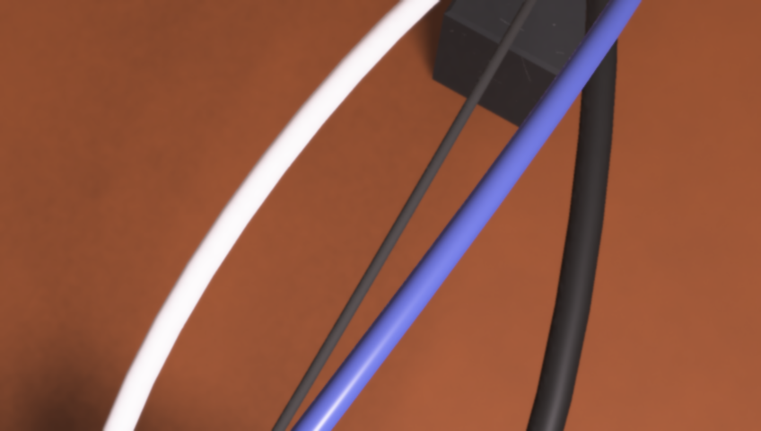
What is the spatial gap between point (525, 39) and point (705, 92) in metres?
0.135

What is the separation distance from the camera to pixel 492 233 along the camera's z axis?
54.3cm

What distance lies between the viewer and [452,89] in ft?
1.833

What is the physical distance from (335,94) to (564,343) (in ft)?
0.350

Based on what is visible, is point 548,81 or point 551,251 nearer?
point 548,81

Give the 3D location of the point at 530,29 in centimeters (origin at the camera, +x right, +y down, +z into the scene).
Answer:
(6.7, -8.3, 48.4)

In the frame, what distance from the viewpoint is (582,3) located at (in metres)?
0.488

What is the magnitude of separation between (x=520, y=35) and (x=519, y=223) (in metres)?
0.105

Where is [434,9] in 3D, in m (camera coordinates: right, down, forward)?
(0.029, -0.109, 0.574)

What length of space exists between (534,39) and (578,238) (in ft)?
0.574

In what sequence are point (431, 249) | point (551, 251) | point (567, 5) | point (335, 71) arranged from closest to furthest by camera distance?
point (431, 249), point (335, 71), point (567, 5), point (551, 251)

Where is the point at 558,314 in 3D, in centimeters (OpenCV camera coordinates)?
(5.4, 3.0, 32.7)

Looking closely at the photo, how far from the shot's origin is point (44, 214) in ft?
1.774

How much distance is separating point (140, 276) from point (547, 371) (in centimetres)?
27.0

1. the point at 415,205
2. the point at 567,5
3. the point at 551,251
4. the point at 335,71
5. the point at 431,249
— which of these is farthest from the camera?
the point at 551,251

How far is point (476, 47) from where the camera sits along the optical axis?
1.639 feet

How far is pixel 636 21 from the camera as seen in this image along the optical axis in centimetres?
57.5

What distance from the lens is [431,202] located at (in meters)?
0.547

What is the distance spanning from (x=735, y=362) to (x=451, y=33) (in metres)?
0.211

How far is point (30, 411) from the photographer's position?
0.516 m

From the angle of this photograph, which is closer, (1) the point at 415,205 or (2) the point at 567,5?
(1) the point at 415,205

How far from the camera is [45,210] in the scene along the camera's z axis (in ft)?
1.775
